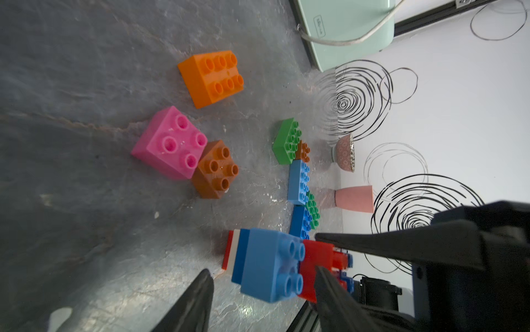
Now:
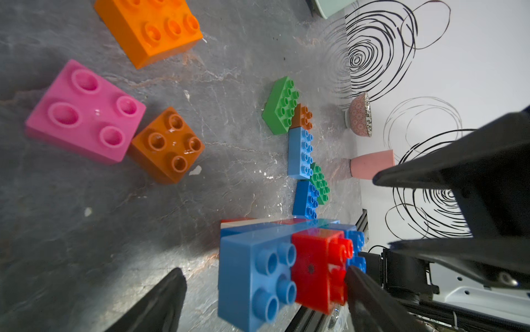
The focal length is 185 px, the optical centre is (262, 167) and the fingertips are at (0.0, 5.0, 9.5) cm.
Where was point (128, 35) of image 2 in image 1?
[201, 88]
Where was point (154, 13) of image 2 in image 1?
[220, 74]
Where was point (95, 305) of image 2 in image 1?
[152, 292]
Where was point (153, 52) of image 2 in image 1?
[215, 101]
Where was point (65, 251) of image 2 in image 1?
[140, 244]
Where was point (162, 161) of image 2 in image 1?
[214, 181]
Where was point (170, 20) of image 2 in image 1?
[228, 79]
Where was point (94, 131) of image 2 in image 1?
[180, 156]
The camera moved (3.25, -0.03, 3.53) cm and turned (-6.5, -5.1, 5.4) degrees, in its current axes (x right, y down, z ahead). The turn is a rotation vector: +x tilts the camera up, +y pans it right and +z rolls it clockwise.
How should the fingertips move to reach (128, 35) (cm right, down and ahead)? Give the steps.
In image 1: (201, 88)
Lens distortion: small
Corrected for the turn = (201, 88) rotated by (6.5, 5.1, -5.4) degrees = (208, 70)
Shift in x = 208 - 128 = 80 px
Pixels from centre = 208 - 262 = -54 px
Depth = (focal length * move right - pixels from centre * move ahead) / shift = (185 * 3.25 - (-54) * 3.53) / 80 = (601.25 - (-190.62)) / 80 = 791.87 / 80 = 9.9 cm
Right of the camera ≈ -7.2 cm
Down from the camera ≈ -6.7 cm
From the fingertips = (right, down, depth) - fingertips = (-7.2, -6.7, 9.9) - (0.0, 5.0, 9.5) = (-7.2, -11.7, 0.4) cm
Between the fingers? no
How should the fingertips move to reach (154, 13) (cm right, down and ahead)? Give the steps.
In image 1: (220, 74)
Lens distortion: small
Corrected for the turn = (220, 74) rotated by (6.5, 5.1, -5.4) degrees = (225, 52)
Shift in x = 225 - 154 = 71 px
Pixels from centre = 225 - 262 = -37 px
Depth = (focal length * move right - pixels from centre * move ahead) / shift = (185 * 3.25 - (-37) * 3.53) / 71 = (601.25 - (-130.61)) / 71 = 731.86 / 71 = 10.3 cm
Right of the camera ≈ -6.0 cm
Down from the camera ≈ -8.1 cm
From the fingertips = (right, down, depth) - fingertips = (-6.0, -8.1, 10.3) - (0.0, 5.0, 9.5) = (-6.0, -13.1, 0.8) cm
Between the fingers? no
